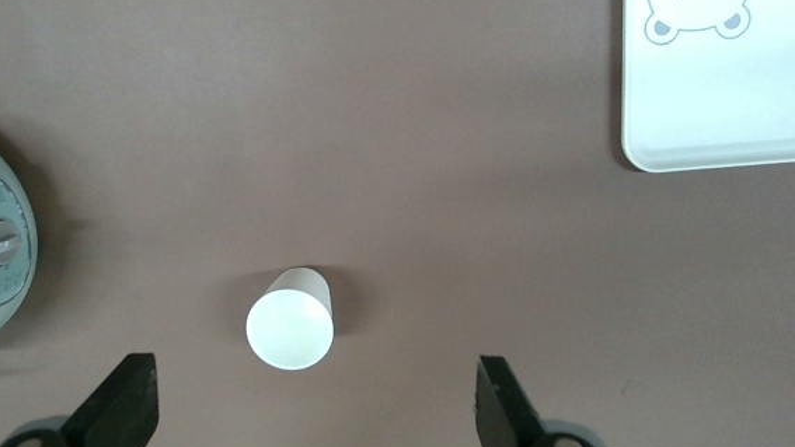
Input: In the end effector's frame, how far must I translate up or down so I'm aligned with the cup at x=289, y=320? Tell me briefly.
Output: You'd move 8.6 centimeters down.
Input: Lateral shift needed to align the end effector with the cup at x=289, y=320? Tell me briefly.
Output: 4.3 centimeters left to line up with the cup at x=289, y=320.
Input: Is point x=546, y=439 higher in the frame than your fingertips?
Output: No.
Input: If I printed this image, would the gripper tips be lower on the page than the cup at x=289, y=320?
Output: Yes.
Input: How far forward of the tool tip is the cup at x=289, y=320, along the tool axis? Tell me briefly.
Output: Roughly 30.1 centimeters ahead of the tips.
